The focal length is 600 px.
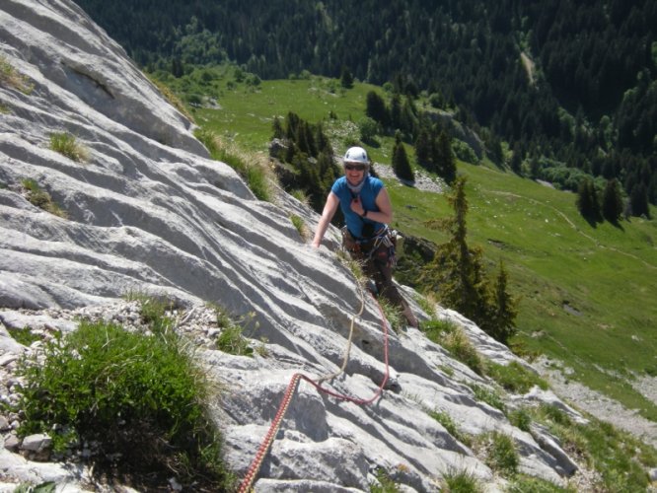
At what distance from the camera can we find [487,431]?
1213 cm

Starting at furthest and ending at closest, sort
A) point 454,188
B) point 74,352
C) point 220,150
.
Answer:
point 454,188 → point 220,150 → point 74,352

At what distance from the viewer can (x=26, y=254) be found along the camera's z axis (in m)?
7.16

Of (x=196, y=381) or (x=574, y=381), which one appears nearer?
(x=196, y=381)

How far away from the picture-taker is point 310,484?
6.37 meters

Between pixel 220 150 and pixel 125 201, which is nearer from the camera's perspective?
pixel 125 201

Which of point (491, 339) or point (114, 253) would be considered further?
point (491, 339)

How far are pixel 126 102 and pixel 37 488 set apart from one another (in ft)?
39.4

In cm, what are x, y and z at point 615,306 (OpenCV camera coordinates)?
(3697, 770, 7788)

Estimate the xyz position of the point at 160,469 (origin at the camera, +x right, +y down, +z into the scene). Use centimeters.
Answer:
(-155, 206, 557)

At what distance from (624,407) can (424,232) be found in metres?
36.5

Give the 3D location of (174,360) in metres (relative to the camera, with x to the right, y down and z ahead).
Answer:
(-1.49, 1.10, 5.84)

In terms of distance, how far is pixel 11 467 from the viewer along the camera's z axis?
15.5 feet

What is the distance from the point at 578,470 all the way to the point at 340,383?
8.03m

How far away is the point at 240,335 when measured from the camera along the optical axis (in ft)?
26.1

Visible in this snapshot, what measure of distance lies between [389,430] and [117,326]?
189 inches

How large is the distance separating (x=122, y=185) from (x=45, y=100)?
334cm

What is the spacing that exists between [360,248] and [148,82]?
9.25 meters

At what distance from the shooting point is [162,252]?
8750 mm

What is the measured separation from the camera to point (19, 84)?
11.5 meters

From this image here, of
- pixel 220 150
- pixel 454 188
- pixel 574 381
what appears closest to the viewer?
pixel 220 150

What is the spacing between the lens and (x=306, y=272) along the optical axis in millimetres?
13031

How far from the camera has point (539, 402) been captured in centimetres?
1797
